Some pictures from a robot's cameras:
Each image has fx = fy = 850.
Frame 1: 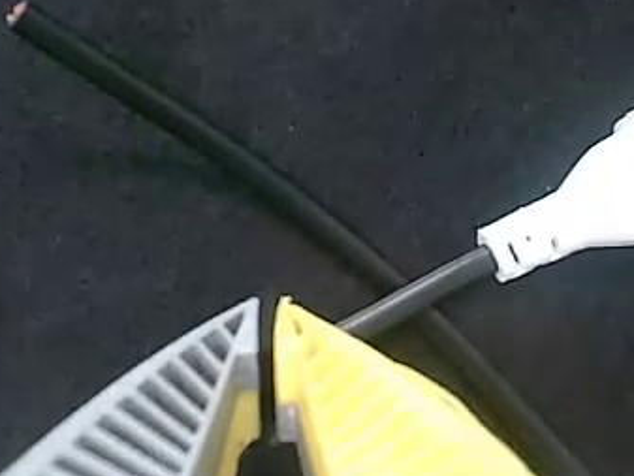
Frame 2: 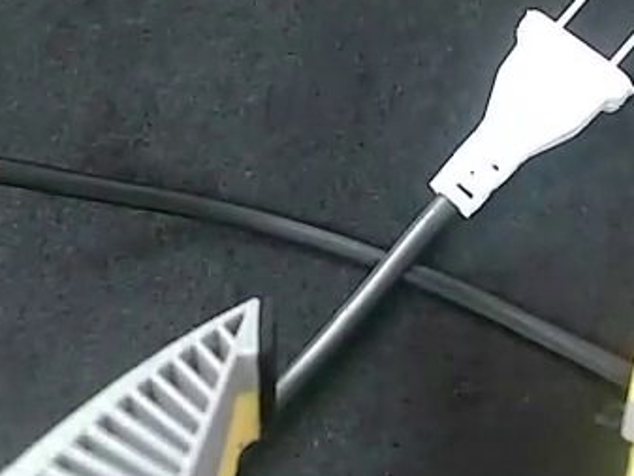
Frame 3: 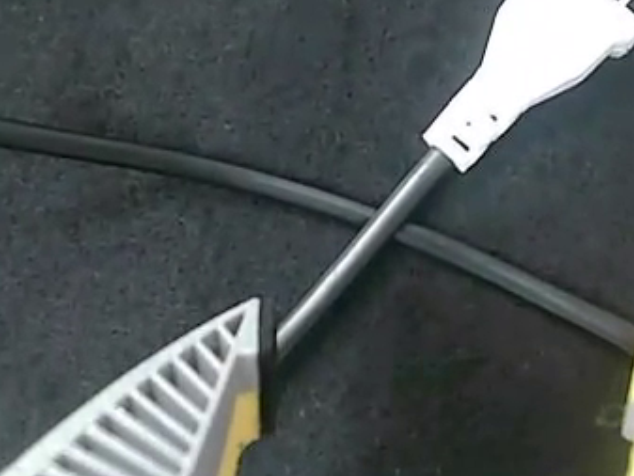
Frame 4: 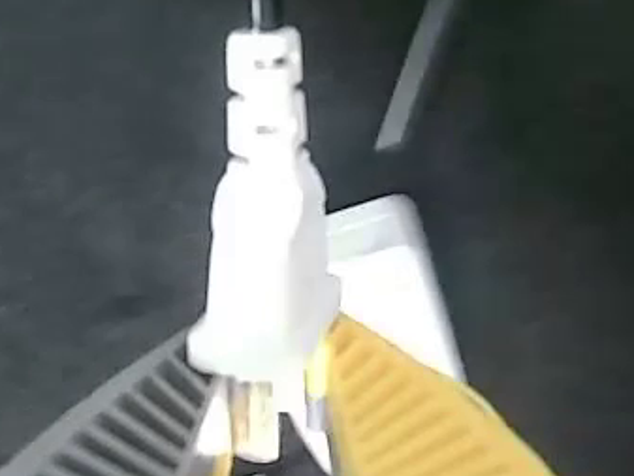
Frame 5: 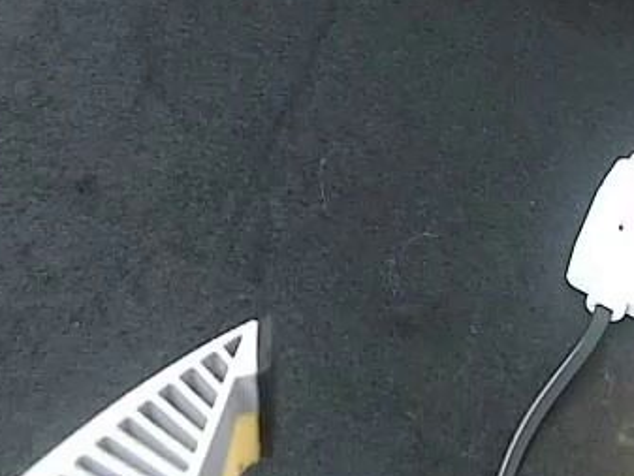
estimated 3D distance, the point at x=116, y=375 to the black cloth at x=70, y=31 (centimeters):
12.9
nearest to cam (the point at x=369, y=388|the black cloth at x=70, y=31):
point at x=369, y=388
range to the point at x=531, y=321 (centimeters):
26.2
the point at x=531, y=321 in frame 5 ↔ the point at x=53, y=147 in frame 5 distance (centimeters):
15.8
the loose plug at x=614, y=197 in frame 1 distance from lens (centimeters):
14.3
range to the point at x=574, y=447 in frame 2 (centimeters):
15.5
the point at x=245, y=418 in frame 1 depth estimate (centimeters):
11.9
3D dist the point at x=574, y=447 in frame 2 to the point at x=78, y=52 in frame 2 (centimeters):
12.5
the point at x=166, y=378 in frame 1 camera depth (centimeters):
11.3
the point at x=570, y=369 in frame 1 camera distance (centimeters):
14.9
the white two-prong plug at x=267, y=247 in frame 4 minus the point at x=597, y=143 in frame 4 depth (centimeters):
-4.4
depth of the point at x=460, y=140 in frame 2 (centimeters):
16.6
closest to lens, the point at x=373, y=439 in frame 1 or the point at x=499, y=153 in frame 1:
point at x=373, y=439 in frame 1
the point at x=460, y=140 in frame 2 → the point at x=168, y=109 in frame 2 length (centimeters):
6.0
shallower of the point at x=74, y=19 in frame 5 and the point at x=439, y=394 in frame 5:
point at x=439, y=394 in frame 5
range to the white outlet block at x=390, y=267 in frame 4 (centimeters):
15.7
